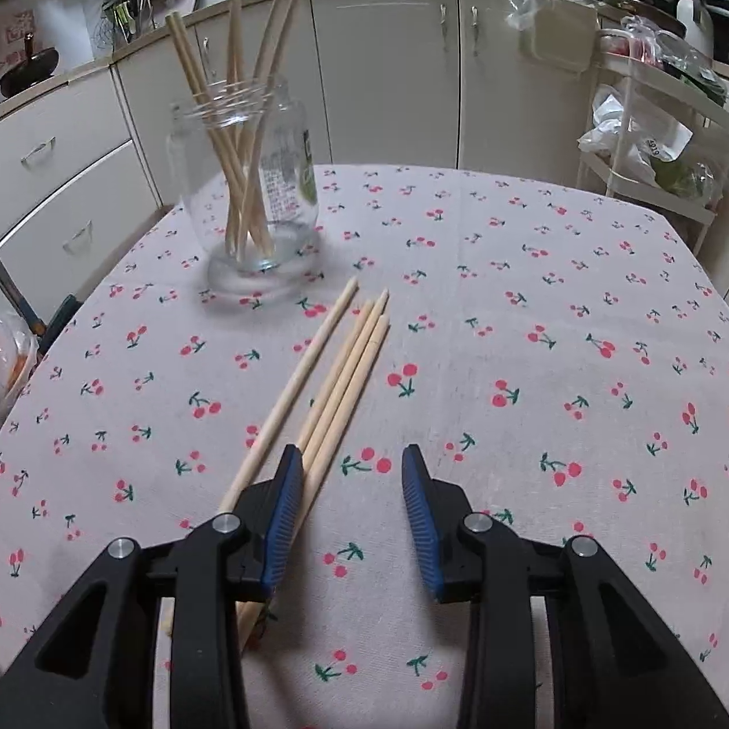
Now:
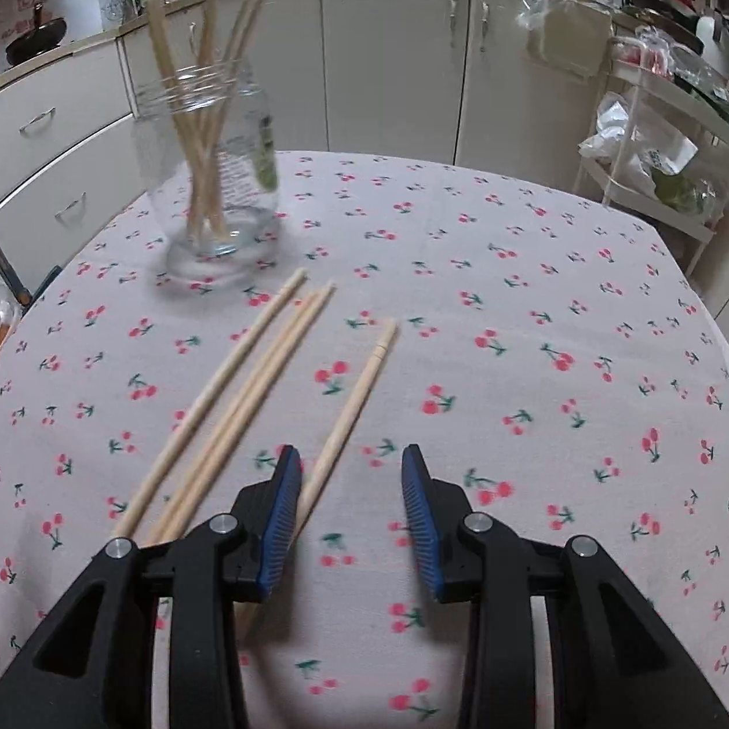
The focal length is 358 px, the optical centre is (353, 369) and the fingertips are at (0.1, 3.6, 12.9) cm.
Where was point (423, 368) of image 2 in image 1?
[485, 365]
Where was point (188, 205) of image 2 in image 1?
[225, 221]
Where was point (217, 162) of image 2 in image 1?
[257, 177]
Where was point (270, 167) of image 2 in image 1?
[311, 180]
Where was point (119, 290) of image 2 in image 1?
[159, 309]
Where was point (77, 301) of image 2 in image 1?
[114, 323]
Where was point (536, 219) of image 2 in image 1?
[559, 218]
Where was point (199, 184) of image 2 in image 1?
[239, 200]
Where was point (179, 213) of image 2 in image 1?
[212, 230]
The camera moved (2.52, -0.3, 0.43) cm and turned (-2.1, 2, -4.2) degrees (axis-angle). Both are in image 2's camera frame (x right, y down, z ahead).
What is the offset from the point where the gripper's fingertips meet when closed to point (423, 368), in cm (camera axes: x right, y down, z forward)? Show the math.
Match in image 1: (485, 365)
Lens distortion: too large to triangulate
Depth ≈ 15.4 cm
Right of the camera = (x - centre x) · depth / focal length = (423 - 353) · 15.4 / 358 = 3.0 cm
Down from the camera = (y - centre y) · depth / focal length = (368 - 369) · 15.4 / 358 = 0.0 cm
From the fingertips = (right, down, depth) - fingertips = (3.0, 0.0, 15.4) - (0.1, 3.6, 12.9) = (2.9, -3.6, 2.5) cm
Between the fingers? no
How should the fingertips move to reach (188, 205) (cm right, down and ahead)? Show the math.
Match in image 1: (225, 221)
Lens distortion: too large to triangulate
Depth ≈ 17.1 cm
Right of the camera ≈ -9.3 cm
Down from the camera ≈ -9.3 cm
From the fingertips = (right, down, depth) - fingertips = (-9.3, -9.3, 17.1) - (0.1, 3.6, 12.9) = (-9.4, -12.9, 4.2) cm
Between the fingers? no
